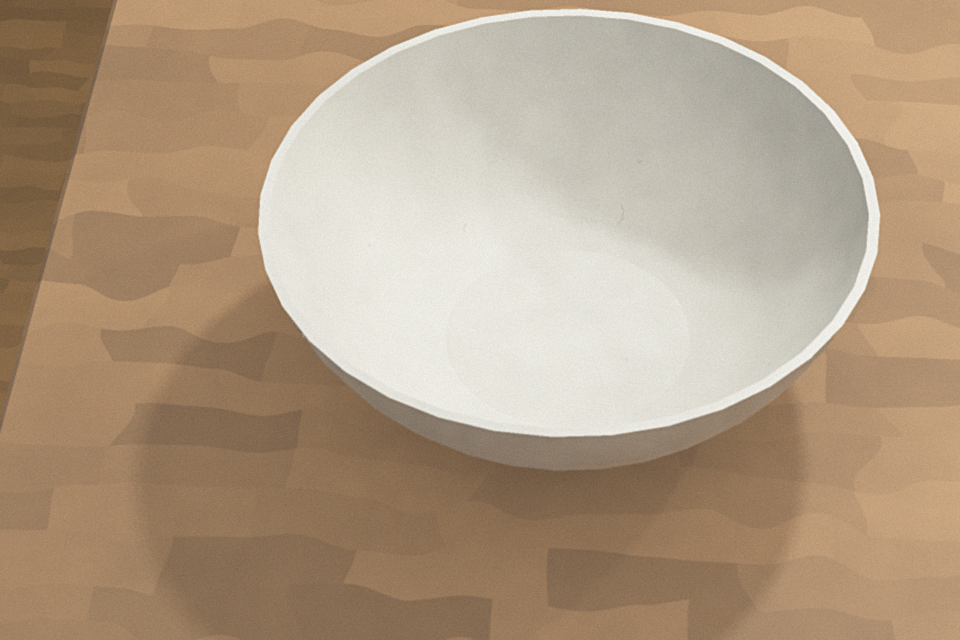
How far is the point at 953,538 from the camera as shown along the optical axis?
726 mm

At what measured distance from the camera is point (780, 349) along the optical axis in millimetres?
749

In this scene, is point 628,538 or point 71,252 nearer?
point 628,538

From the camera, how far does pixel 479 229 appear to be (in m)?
0.807

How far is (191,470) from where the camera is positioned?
750 millimetres

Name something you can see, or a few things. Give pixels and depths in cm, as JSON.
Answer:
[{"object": "bowl", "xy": [568, 234], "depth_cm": 80.8}]

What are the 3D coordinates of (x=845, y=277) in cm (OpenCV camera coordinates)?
(10.4, -1.2, 73.7)

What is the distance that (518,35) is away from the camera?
80.2 cm

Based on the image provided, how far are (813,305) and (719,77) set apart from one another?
0.086 m

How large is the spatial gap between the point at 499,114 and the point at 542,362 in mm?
87

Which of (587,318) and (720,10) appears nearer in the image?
(587,318)

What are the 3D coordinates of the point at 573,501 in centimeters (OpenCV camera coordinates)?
(2.7, 5.2, 73.9)

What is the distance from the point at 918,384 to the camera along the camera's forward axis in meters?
0.768

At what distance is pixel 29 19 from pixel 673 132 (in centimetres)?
156.7

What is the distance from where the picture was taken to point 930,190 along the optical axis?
826 mm

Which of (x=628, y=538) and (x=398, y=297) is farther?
(x=398, y=297)

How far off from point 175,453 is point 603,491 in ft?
0.413

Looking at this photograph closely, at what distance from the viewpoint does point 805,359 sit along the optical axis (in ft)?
2.284
